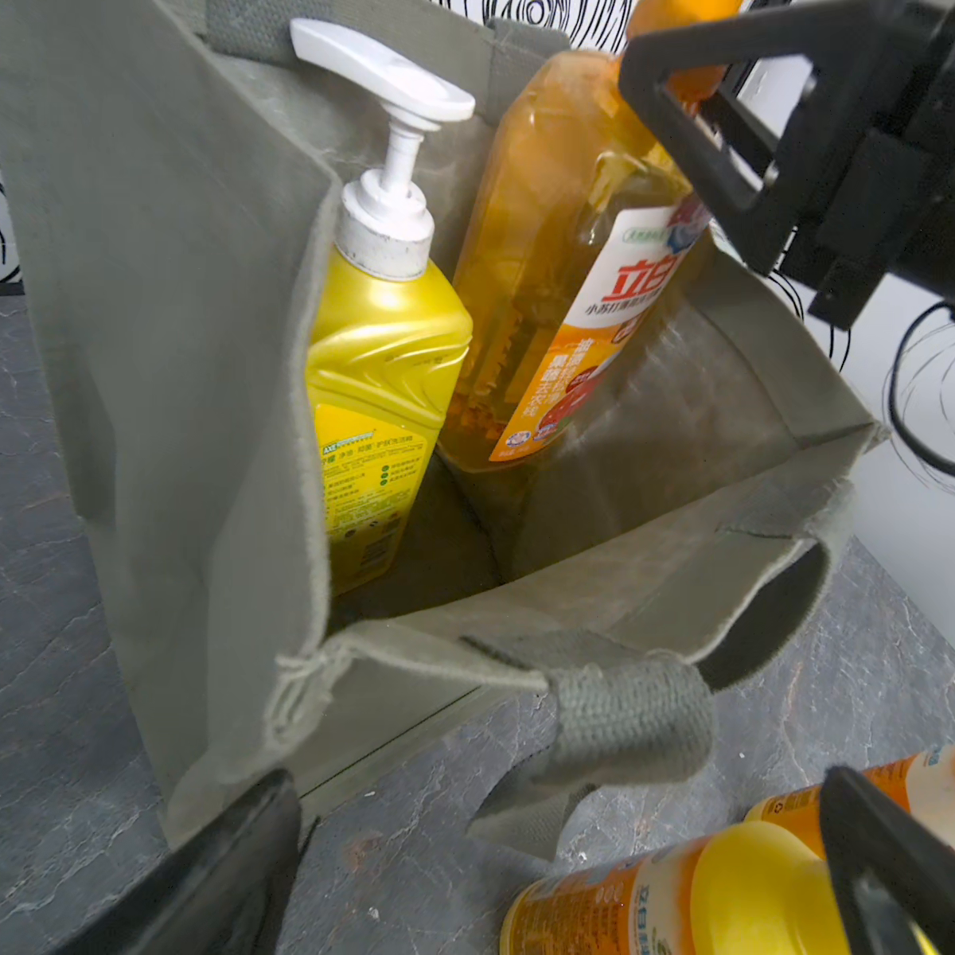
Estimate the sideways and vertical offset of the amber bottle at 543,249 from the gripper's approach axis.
left 0.6 cm, then up 6.9 cm
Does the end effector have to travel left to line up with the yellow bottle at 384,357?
yes
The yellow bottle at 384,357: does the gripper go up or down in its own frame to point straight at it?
up
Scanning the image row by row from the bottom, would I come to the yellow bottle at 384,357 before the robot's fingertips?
no
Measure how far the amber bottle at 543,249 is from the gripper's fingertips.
18.5 cm
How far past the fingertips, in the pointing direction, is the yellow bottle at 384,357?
15.2 cm
